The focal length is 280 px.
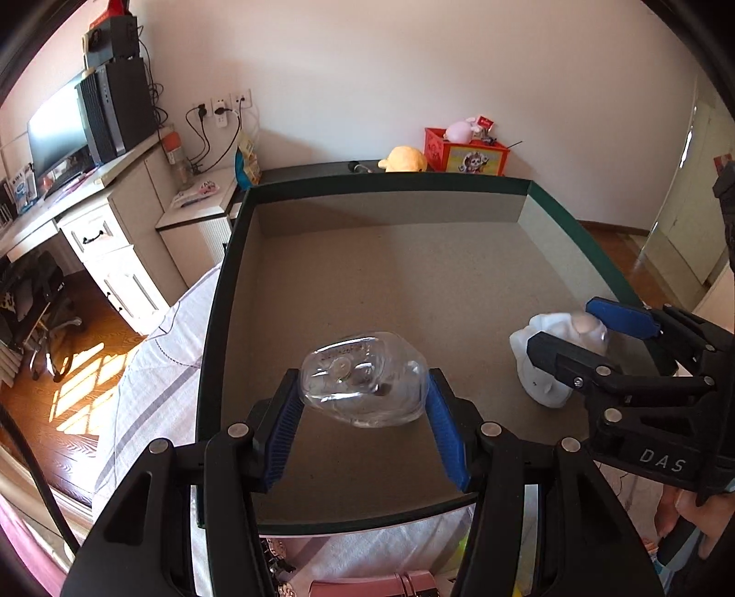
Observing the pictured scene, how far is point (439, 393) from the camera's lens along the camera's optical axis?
9.5cm

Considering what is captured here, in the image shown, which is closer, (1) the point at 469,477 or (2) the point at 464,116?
(1) the point at 469,477

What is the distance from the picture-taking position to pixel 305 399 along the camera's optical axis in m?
0.112

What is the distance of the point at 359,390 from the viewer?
0.361 feet

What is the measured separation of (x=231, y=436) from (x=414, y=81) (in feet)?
4.252

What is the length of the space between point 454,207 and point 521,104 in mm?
1340

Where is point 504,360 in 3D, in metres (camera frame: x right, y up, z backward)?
(0.095, -0.039, -0.168)

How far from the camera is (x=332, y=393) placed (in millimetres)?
109

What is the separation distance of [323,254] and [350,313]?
6.6 centimetres

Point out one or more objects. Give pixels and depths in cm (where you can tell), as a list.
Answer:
- box (221,294): 14.1 cm
- clear bottle (363,386)

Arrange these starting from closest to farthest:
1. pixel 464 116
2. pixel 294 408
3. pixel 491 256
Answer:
pixel 294 408, pixel 491 256, pixel 464 116

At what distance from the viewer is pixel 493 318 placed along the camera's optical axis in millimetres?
192

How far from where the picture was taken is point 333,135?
1.049 m

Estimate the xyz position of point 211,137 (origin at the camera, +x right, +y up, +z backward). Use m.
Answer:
(-0.631, 0.697, -0.920)

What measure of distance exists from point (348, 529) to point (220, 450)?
5.1cm

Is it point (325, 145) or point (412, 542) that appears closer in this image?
point (412, 542)

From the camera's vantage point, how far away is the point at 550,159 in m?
1.216

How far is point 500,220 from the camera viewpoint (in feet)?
0.894
